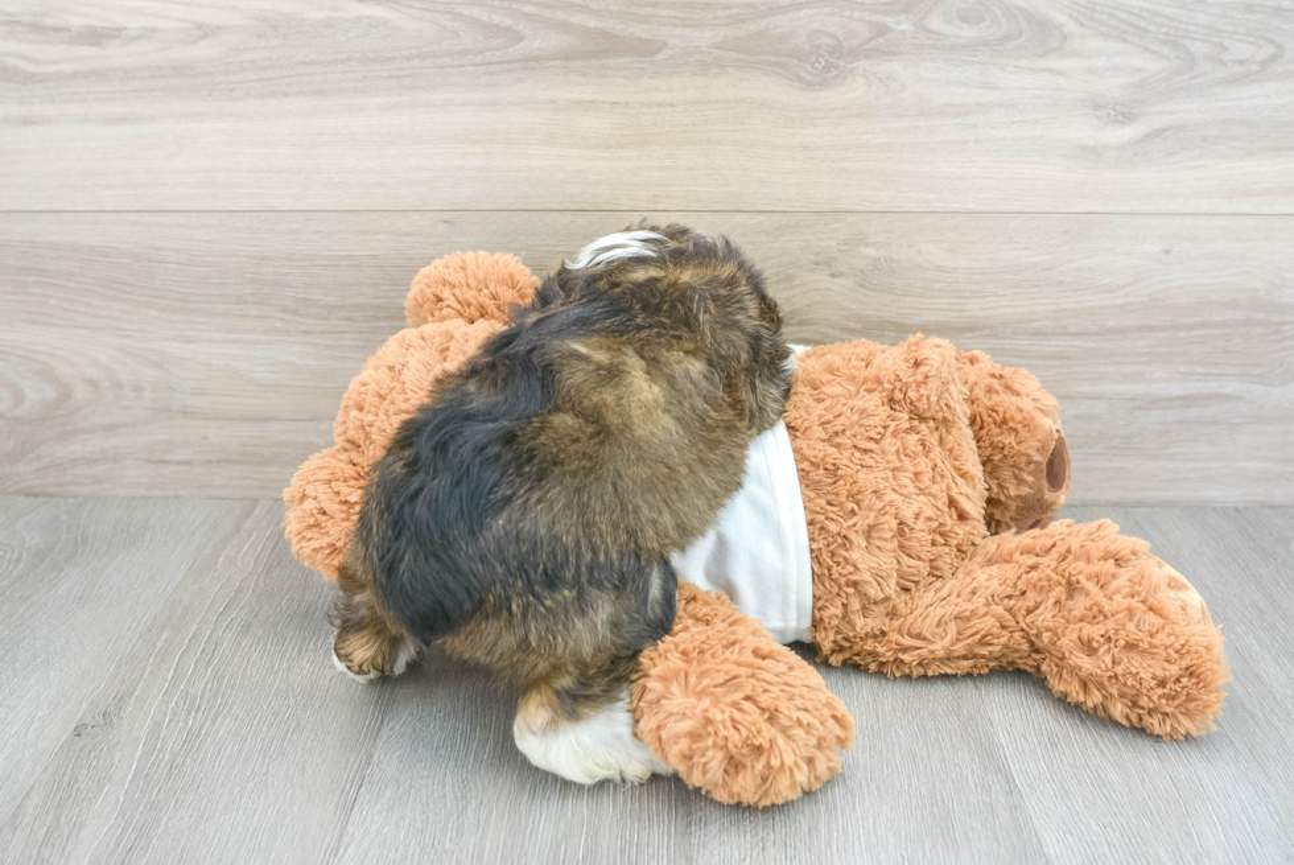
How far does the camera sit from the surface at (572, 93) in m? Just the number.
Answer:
0.774
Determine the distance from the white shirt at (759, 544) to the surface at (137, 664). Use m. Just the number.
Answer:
0.382
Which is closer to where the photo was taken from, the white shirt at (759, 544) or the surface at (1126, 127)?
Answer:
white shirt at (759, 544)
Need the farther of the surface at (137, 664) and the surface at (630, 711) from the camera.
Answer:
surface at (137, 664)
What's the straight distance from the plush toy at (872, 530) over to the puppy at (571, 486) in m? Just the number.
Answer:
0.187
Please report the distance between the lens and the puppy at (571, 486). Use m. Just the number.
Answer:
0.586
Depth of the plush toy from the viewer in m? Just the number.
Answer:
0.673
